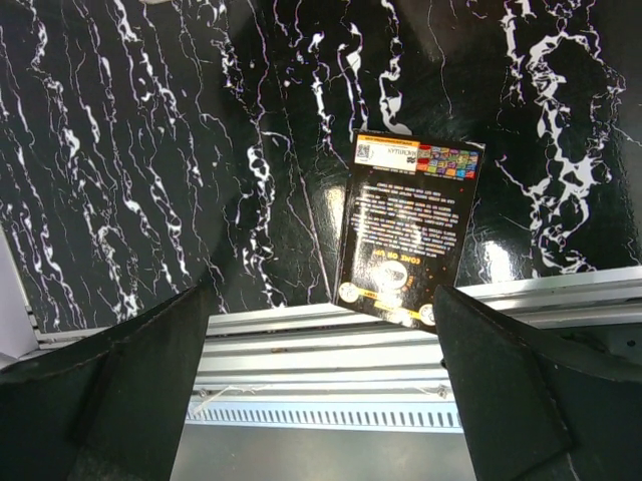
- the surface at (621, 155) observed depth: 34cm.
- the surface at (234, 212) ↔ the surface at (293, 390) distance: 25cm.
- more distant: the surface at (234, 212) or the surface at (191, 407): The surface at (191, 407).
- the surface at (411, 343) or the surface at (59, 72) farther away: The surface at (59, 72).
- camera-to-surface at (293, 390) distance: 52cm.
